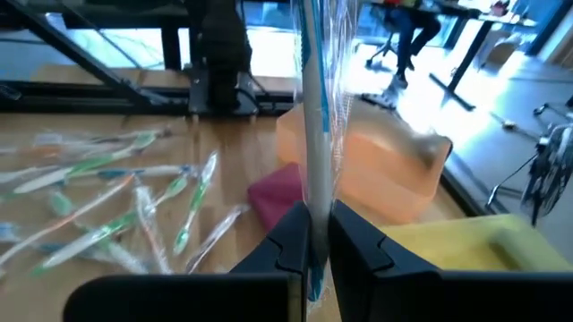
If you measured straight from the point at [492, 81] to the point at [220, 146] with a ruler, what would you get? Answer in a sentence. The straight-line distance between the point at [492, 81] and the point at [220, 146] is 4.262 metres.
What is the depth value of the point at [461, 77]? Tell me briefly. The scene depth at the point at [461, 77] is 3.184 metres.
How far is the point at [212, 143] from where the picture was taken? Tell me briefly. The point at [212, 143] sits 0.489 metres from the camera.
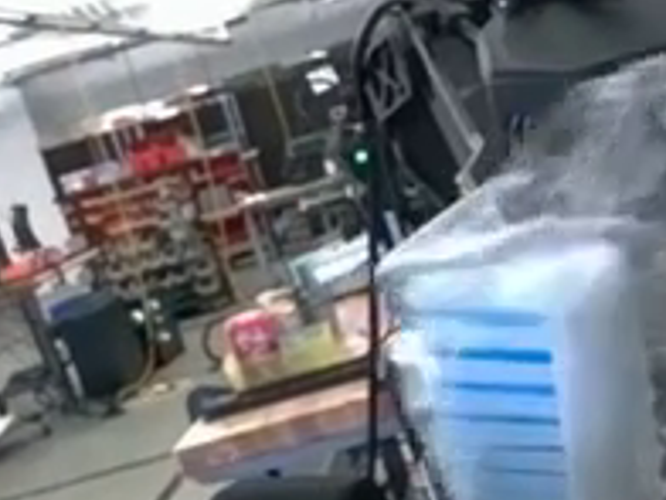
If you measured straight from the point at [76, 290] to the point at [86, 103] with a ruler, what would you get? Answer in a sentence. The straight-line distance between the point at [76, 290] and the point at [86, 103] is 0.978 metres.
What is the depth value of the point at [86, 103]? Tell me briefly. The scene depth at the point at [86, 103] is 5.909 metres.
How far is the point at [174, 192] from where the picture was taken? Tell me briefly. The point at [174, 192] sits 5.916 metres from the camera.
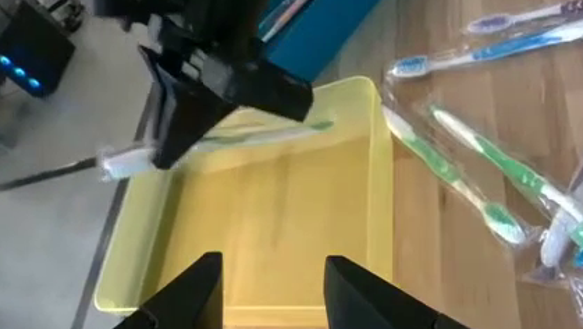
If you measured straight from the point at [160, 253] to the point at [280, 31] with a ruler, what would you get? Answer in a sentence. The straight-line distance between the point at [160, 253] and the point at [280, 31] is 0.319 metres.
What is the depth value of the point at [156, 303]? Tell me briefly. The scene depth at the point at [156, 303] is 0.074 metres.
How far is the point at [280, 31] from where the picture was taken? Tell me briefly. The point at [280, 31] sits 0.595 metres from the camera.
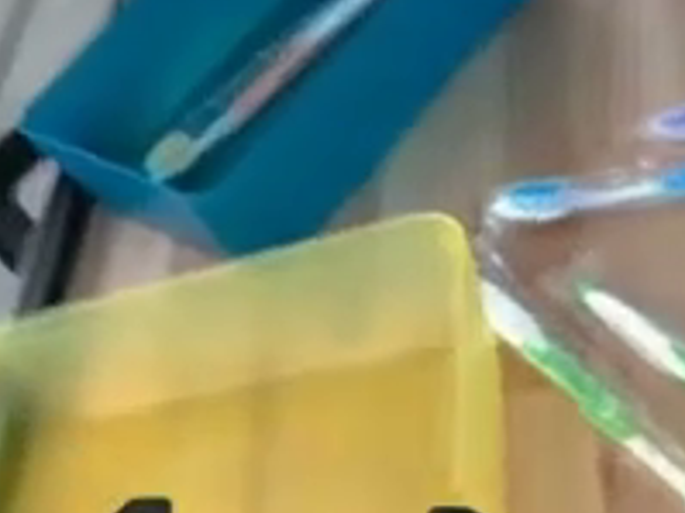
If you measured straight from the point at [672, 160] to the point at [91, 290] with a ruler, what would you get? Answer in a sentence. The straight-line distance between the point at [672, 160] and the point at [91, 290] is 0.311 metres.
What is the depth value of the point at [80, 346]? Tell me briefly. The scene depth at the point at [80, 346] is 0.508 metres.
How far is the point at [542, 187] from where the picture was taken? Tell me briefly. The point at [542, 187] sits 0.511 metres from the camera.
